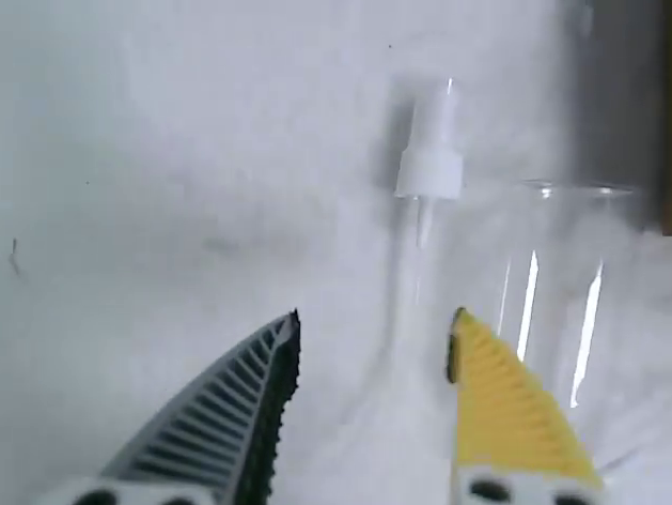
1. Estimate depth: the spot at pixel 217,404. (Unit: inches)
Roughly 3.7 in
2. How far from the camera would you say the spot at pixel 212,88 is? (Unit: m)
Roughly 0.191 m
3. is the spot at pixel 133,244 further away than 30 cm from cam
No
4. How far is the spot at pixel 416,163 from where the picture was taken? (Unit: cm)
Roughly 18.3 cm
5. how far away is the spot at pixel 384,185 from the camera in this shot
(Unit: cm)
Roughly 18.7 cm
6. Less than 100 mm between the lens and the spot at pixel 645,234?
No
